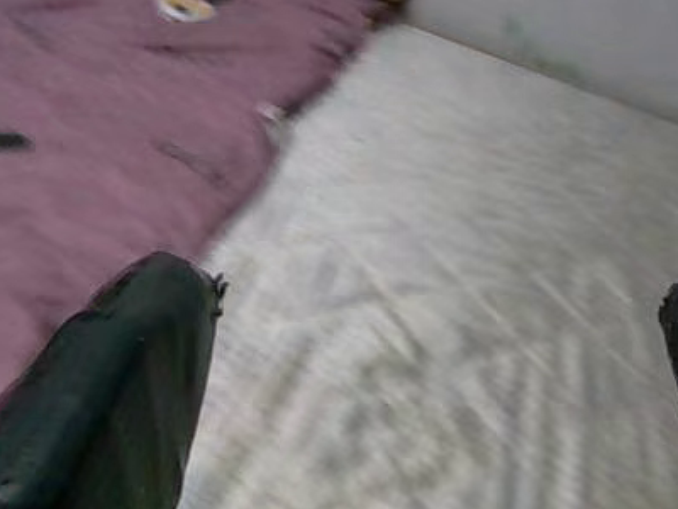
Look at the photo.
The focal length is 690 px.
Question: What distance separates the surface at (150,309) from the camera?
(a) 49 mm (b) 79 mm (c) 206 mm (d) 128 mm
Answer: b

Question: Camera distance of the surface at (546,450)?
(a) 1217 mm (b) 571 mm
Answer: b

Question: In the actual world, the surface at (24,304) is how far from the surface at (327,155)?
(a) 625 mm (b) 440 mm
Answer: b

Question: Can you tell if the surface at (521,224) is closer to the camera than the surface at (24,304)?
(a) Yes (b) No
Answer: b

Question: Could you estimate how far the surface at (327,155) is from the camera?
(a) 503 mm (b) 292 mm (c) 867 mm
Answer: c

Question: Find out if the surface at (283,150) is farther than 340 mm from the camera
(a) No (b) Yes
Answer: b

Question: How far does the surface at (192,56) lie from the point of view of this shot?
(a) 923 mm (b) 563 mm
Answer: a

